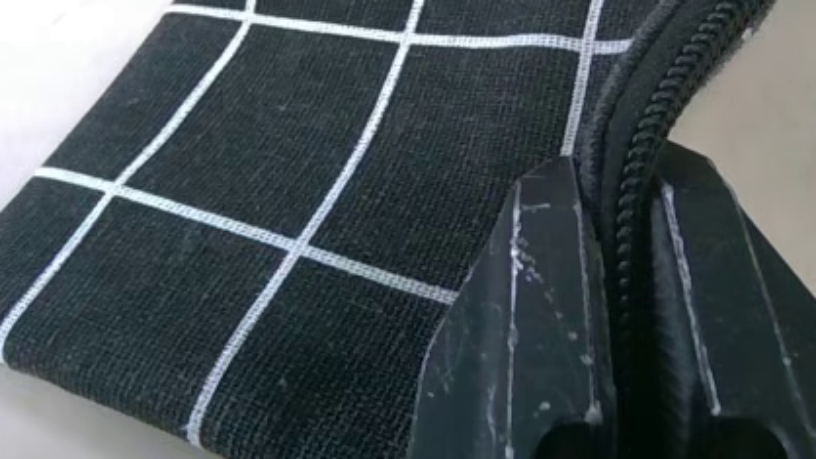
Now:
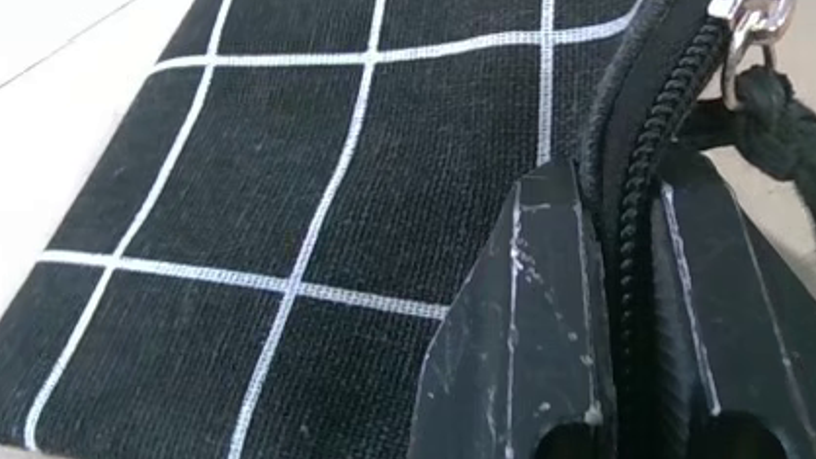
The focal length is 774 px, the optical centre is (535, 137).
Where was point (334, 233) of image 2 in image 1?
moved
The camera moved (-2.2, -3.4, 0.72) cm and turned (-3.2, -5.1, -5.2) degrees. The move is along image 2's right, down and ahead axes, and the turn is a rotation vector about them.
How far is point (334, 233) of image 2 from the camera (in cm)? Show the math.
Match in image 1: it moved, so can't triangulate
Estimated depth ≈ 11.6 cm
